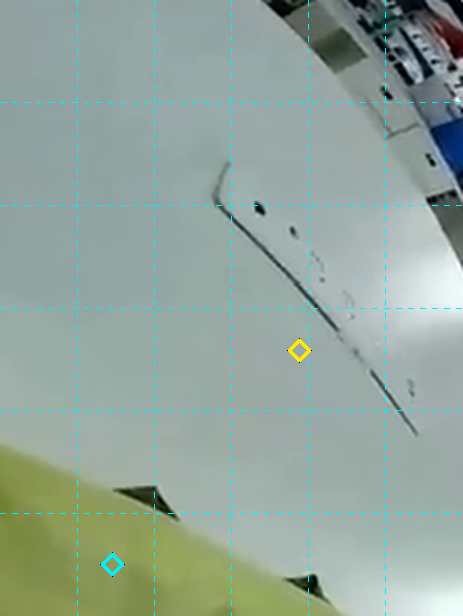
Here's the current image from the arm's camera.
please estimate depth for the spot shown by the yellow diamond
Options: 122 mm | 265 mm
265 mm
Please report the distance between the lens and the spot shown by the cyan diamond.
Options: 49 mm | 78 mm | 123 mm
123 mm
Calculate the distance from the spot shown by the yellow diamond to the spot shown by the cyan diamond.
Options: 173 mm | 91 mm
173 mm
